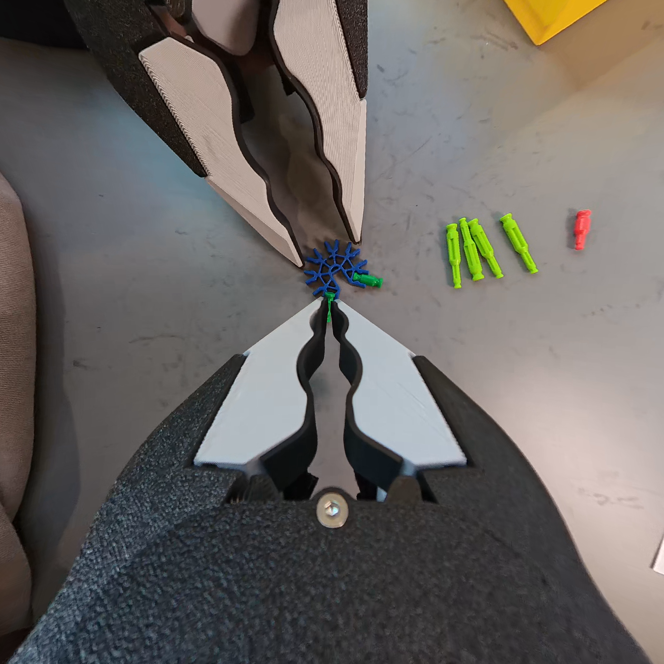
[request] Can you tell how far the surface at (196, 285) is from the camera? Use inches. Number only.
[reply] 6.8
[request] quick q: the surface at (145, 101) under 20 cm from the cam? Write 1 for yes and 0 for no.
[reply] 1
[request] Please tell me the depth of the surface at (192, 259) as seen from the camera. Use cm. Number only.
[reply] 17.3
